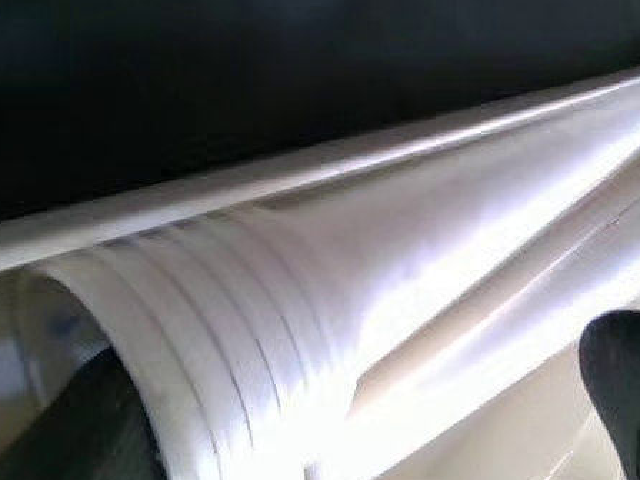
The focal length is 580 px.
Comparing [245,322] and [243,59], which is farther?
[243,59]

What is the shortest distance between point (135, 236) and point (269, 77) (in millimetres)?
62

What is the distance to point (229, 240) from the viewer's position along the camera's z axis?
0.085 metres

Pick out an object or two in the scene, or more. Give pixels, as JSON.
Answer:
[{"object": "loose leg", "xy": [359, 287]}]

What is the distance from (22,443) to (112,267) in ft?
0.069

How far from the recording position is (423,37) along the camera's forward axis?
0.162 metres

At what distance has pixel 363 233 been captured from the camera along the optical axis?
0.102m

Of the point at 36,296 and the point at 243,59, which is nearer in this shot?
the point at 36,296

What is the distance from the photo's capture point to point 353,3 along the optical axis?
144 millimetres

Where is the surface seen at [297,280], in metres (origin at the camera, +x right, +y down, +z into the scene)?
(-0.003, 0.006, 0.084)

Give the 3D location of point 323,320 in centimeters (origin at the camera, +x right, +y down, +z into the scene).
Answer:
(0.1, 1.2, 8.6)

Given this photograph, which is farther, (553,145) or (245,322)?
(553,145)

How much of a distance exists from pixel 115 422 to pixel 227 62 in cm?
8.0

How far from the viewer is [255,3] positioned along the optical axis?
0.409 ft

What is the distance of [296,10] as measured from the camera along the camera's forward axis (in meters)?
0.133

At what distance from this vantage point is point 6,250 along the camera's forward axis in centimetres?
7.8

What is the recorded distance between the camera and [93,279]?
72mm

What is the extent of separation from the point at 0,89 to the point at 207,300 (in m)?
0.055
